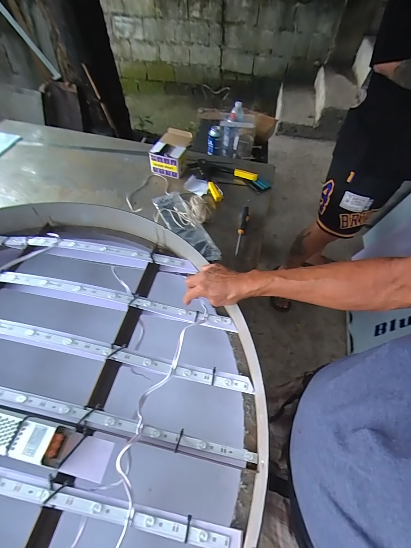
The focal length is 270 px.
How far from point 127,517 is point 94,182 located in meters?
0.94

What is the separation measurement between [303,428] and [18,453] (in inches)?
16.05

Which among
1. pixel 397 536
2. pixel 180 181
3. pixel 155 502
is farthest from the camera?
pixel 180 181

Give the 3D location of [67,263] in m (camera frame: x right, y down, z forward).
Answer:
(-0.339, -0.025, 0.658)

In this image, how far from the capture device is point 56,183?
96.5 centimetres

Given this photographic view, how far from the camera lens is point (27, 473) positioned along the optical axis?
0.41m

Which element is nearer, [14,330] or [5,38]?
[14,330]

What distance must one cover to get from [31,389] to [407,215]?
1.90 metres

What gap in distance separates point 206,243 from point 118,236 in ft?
0.80

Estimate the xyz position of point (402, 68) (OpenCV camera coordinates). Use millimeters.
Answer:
(558, -581, 758)

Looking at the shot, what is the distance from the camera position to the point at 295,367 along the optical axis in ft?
4.40

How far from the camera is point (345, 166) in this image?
1.09 m

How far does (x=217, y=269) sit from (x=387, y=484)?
1.234 feet

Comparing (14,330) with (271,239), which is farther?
(271,239)

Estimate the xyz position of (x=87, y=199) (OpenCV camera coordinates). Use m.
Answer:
(-0.413, -0.260, 0.936)

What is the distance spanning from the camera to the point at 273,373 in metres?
1.36

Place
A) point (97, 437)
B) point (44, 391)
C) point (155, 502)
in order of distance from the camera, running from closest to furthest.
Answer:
point (97, 437)
point (155, 502)
point (44, 391)

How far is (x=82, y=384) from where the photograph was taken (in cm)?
56.2

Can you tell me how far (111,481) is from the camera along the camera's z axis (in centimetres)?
40.6

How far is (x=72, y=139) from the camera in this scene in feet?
3.67

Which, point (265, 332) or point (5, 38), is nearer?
point (265, 332)

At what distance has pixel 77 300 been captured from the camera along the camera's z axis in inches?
23.16

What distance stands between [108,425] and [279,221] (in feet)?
6.30
